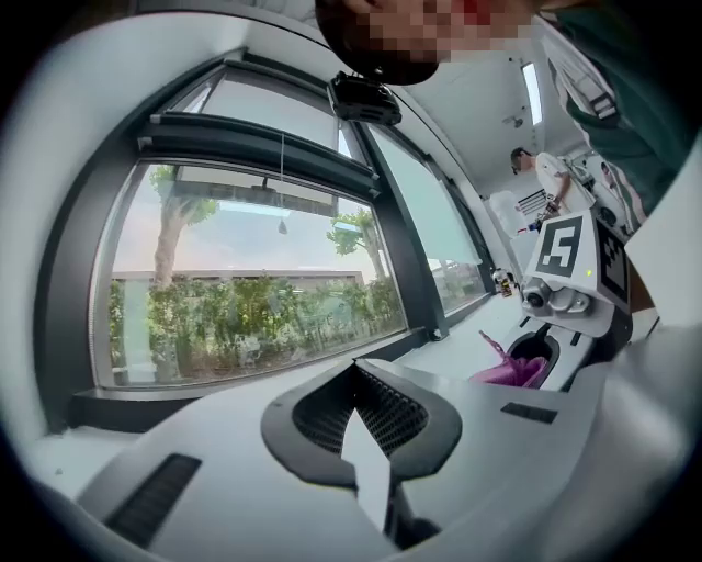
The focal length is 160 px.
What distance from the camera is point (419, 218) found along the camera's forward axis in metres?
0.927

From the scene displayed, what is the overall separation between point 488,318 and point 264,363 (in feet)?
2.725

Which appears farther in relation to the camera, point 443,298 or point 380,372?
point 443,298

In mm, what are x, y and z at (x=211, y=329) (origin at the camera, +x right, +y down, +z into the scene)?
(-290, 103, 272)

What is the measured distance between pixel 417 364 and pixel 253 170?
0.695 m

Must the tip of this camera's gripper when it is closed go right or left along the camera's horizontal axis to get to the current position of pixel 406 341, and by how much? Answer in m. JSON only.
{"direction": "right", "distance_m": 0.145}

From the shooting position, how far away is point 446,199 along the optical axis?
174.8 cm

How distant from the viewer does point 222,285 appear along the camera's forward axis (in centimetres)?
30.8

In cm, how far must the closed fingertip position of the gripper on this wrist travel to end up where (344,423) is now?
4.6

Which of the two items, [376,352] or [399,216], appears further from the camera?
[399,216]

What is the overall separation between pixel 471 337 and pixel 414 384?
1.748 feet

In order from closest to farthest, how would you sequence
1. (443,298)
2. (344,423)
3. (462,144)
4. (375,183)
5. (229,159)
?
(344,423) < (229,159) < (375,183) < (443,298) < (462,144)

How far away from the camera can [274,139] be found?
385mm

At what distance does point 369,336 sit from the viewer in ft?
1.616

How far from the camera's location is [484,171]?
8.338 ft

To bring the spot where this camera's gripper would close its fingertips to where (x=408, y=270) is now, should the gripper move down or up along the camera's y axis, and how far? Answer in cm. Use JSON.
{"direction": "up", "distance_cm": 8.6}

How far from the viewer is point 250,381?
27.1 centimetres

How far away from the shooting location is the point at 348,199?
2.074 ft

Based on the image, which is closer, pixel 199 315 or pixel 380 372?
pixel 380 372

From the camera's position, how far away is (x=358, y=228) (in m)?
0.614

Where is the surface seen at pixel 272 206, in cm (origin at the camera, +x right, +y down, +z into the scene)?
(-23.2, -21.2, 43.1)

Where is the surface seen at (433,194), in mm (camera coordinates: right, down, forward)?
(774, -811, 1384)

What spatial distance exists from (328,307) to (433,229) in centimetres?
94.0

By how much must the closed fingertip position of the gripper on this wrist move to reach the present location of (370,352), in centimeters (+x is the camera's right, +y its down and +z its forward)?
(3.3, 11.4, 24.9)

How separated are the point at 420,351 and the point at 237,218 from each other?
61.2 centimetres

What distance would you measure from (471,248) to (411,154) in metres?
1.324

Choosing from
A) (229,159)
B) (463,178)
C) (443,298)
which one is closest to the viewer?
(229,159)
